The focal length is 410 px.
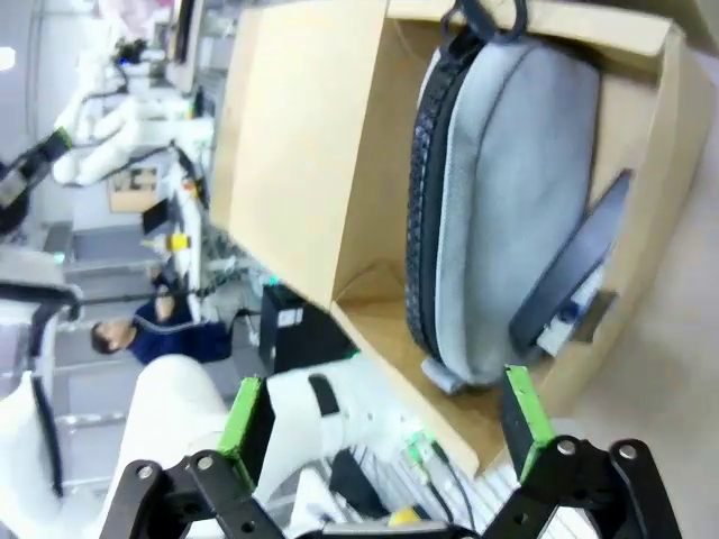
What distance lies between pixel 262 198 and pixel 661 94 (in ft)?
1.076

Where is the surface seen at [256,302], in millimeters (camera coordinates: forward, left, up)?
(2347, 603, -140)

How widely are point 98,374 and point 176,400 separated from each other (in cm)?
339.8

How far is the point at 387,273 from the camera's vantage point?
1.112ft

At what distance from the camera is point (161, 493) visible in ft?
0.277

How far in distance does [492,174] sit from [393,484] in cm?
65.7

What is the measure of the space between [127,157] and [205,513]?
1854mm

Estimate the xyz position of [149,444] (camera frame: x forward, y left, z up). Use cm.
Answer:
(36.2, 21.7, -17.1)

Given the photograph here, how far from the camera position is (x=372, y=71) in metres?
0.245

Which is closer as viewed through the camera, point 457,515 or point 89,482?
point 457,515

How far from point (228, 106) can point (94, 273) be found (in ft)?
15.773

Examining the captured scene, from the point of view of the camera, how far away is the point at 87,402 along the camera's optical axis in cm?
275.4

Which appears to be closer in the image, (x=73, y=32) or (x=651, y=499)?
(x=651, y=499)

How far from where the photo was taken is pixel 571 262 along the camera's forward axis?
0.666ft

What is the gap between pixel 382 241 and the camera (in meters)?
0.320

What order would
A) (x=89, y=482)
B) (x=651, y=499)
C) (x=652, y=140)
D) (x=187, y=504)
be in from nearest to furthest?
1. (x=651, y=499)
2. (x=187, y=504)
3. (x=652, y=140)
4. (x=89, y=482)

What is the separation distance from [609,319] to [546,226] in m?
0.066

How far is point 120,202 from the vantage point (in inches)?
93.28

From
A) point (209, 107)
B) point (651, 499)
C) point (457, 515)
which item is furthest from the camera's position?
point (209, 107)

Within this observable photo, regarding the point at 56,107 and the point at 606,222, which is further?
the point at 56,107

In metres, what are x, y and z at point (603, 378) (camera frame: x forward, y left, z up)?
(0.219, -0.151, -0.062)

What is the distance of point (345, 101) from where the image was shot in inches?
10.55

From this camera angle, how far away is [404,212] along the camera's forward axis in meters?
0.316
